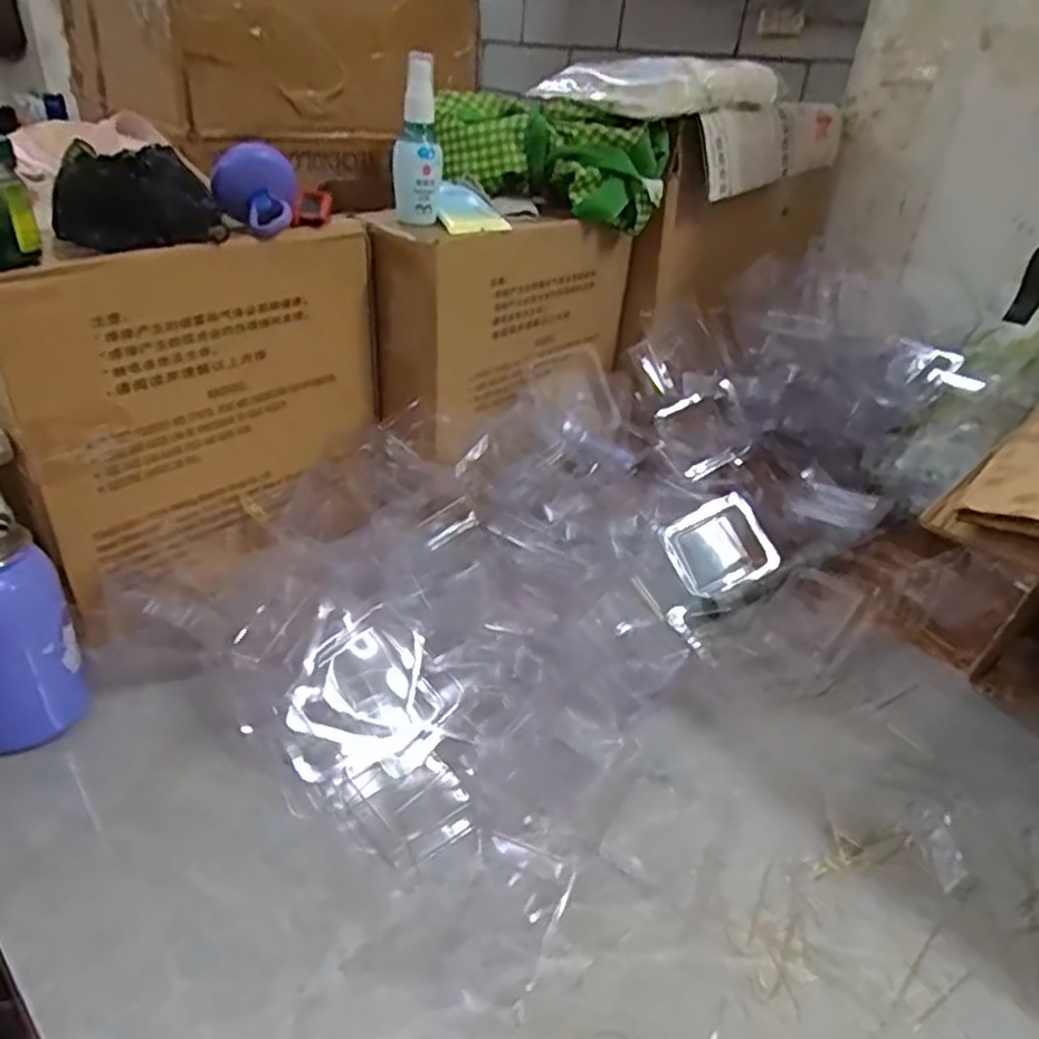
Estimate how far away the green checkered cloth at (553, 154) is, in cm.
69.7
